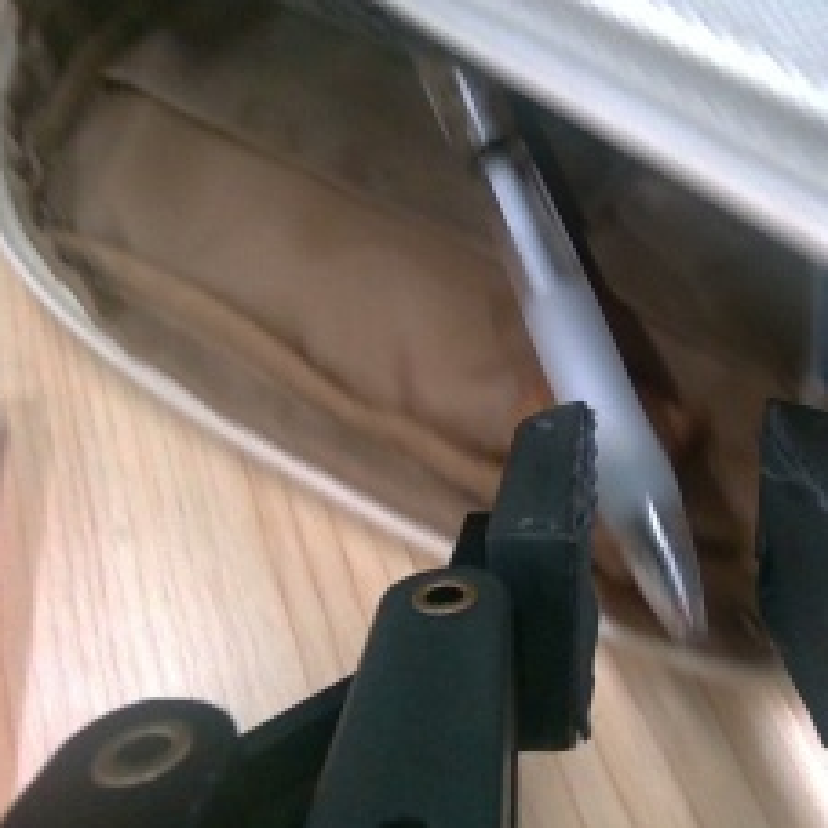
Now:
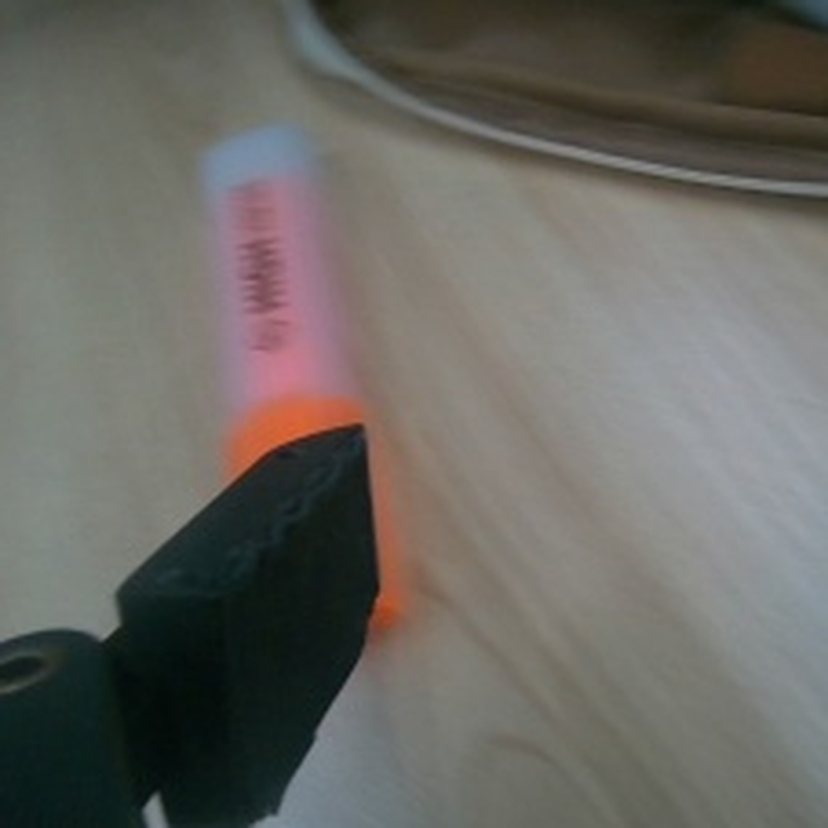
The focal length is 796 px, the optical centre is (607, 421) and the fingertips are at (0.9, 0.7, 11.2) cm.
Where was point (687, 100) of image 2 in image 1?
[448, 444]
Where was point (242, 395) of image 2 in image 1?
out of view
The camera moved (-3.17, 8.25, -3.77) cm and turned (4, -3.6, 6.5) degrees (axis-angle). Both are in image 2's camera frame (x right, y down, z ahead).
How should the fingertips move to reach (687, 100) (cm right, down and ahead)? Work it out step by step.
Match in image 1: (448, 444)
Lens distortion: small
With the camera's turn undone = (448, 444) rotated by (-4, 3.6, -6.5) degrees = (505, 514)
Disparity in y = 514 - 100 = 414 px
Pixels from centre = 514 - 421 = 93 px
Depth = (focal length * move down - pixels from centre * move ahead) / disparity = (796 * 8.25 - 93 * (-3.77)) / 414 = (6567 - (-350.61)) / 414 = 6917.61 / 414 = 16.7 cm
Right of the camera = (x - centre x) * depth / focal length = (687 - 607) * 16.7 / 796 = 1.7 cm
Down from the camera = (y - centre y) * depth / focal length = (100 - 421) * 16.7 / 796 = -6.7 cm
From the fingertips = (right, down, depth) - fingertips = (1.7, -6.7, 16.7) - (0.9, 0.7, 11.2) = (0.8, -7.4, 5.5) cm
Between the fingers? no
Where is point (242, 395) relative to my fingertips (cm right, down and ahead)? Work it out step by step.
Match in image 1: out of view, so can't triangulate
Estimated depth ≈ 14.3 cm
Right of the camera = (x - centre x) * depth / focal length = (242 - 607) * 14.3 / 796 = -6.6 cm
Down from the camera = (y - centre y) * depth / focal length = (395 - 421) * 14.3 / 796 = -0.5 cm
From the fingertips = (right, down, depth) - fingertips = (-6.6, -0.5, 14.3) - (0.9, 0.7, 11.2) = (-7.5, -1.2, 3.1) cm
Between the fingers? no
